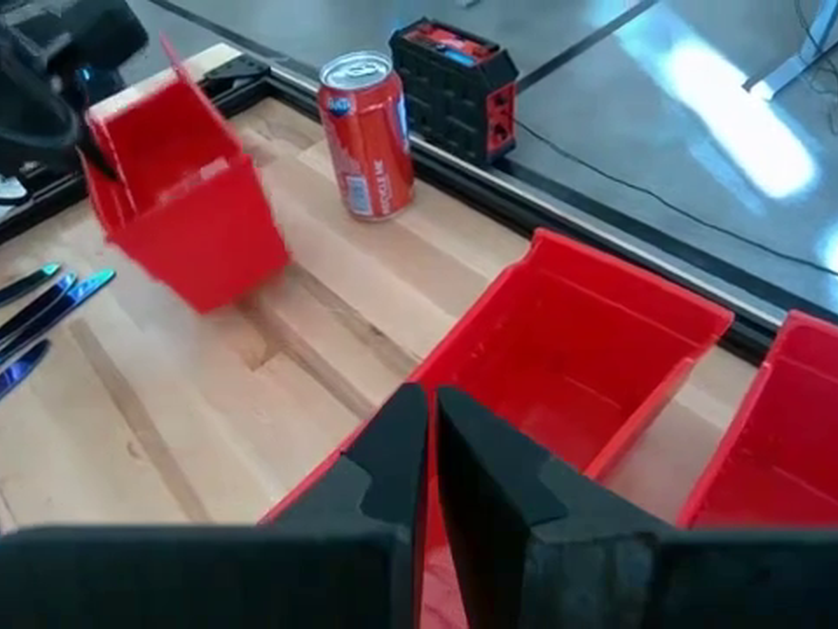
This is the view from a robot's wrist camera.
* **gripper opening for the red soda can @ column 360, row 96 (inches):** 2.4
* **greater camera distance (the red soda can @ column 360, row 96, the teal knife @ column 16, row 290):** teal knife
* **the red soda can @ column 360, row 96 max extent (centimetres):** 12.9
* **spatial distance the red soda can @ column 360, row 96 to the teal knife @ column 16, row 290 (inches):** 13.7
